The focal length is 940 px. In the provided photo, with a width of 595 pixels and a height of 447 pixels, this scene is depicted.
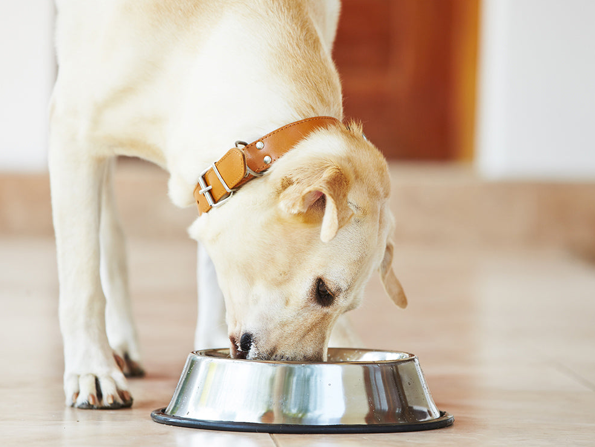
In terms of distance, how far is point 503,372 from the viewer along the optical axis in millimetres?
2866

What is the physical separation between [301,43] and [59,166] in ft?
2.29

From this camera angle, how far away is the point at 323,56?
2.37m

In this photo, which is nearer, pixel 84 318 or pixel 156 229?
pixel 84 318

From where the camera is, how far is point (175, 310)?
160 inches

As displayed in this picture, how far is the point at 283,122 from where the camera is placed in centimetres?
218

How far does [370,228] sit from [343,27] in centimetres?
774

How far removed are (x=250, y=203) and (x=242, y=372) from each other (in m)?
0.40

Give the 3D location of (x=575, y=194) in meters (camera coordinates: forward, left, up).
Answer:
(7.10, -2.11, 0.22)

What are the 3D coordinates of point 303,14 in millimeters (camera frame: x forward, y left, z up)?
(2410, -15, 536)

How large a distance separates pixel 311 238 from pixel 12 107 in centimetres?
559

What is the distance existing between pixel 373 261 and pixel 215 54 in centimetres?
64

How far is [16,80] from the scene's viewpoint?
7.10 m

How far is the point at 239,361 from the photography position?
76.5 inches

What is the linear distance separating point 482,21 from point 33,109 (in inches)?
144

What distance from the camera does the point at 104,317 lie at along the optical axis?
239cm

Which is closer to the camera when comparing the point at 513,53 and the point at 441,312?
the point at 441,312

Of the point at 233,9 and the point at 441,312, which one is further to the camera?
the point at 441,312

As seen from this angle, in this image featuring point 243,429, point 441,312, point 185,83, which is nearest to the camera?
point 243,429

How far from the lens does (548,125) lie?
289 inches

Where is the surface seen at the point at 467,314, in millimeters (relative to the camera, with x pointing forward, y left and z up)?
(4161, -756, -404)

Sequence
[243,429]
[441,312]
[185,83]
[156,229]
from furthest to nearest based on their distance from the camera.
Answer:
[156,229]
[441,312]
[185,83]
[243,429]

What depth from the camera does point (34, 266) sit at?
541 cm
